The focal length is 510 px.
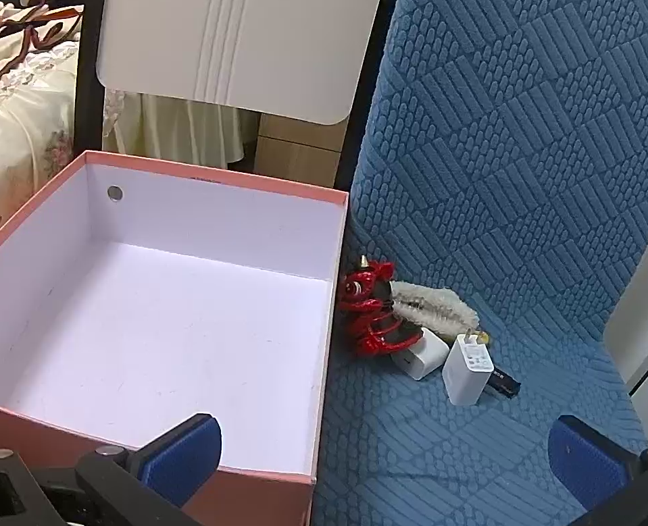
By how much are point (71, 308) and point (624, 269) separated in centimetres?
60.3

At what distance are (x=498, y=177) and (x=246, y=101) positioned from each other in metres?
0.262

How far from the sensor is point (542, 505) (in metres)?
0.357

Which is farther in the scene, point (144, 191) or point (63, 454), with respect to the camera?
point (144, 191)

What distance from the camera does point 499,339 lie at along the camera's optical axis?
0.530 metres

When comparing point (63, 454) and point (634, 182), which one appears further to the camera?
point (634, 182)

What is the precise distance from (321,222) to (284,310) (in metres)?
0.100

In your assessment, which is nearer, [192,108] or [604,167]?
[604,167]

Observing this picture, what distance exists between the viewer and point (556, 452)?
116 millimetres

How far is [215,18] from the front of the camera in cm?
45.0

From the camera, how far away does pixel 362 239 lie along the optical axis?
49.8cm

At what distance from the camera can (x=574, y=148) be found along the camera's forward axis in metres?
0.438

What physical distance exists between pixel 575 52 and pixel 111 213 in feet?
1.694

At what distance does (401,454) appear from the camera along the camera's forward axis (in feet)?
1.279

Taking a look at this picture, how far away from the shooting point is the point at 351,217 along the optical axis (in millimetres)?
492

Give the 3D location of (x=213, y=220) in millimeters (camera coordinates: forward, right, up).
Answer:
(539, -122, 47)

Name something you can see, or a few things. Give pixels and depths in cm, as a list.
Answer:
- red toy (369, 309): 44.9 cm
- empty pink box (144, 317): 47.5 cm
- fluffy white brush (430, 307): 49.1 cm

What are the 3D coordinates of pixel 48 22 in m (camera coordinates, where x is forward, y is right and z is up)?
(0.650, -0.453, 0.389)
